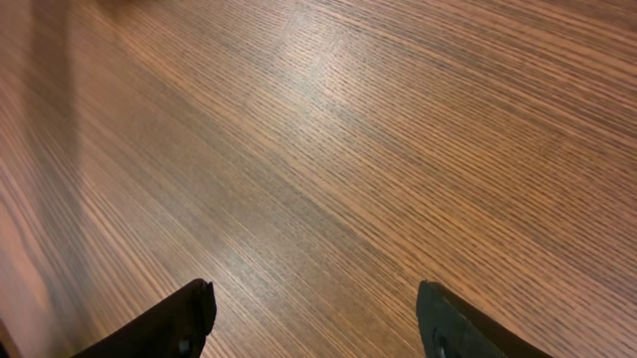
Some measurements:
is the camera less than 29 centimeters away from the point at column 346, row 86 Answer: yes
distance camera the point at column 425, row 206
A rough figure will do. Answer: approximately 18 centimeters
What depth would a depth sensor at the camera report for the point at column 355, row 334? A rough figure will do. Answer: approximately 19 centimeters
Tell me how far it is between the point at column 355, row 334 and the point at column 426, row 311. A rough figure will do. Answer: approximately 11 centimeters
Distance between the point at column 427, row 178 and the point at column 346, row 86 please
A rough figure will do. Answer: approximately 7 centimeters
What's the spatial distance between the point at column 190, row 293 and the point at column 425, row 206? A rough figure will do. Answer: approximately 13 centimeters
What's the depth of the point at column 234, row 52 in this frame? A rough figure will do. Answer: approximately 23 centimeters
